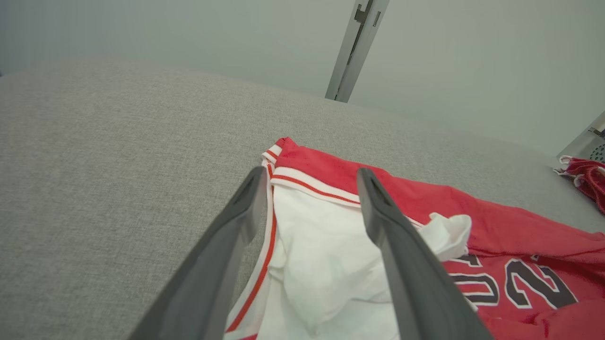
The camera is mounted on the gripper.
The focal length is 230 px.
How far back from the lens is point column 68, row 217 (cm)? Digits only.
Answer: 14.5
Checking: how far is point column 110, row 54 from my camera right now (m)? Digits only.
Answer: 0.612
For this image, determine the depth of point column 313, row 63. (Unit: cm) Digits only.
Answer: 65.4
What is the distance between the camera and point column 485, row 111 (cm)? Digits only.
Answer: 76.9
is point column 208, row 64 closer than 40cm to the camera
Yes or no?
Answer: no
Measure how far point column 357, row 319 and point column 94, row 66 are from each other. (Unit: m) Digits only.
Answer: 0.431
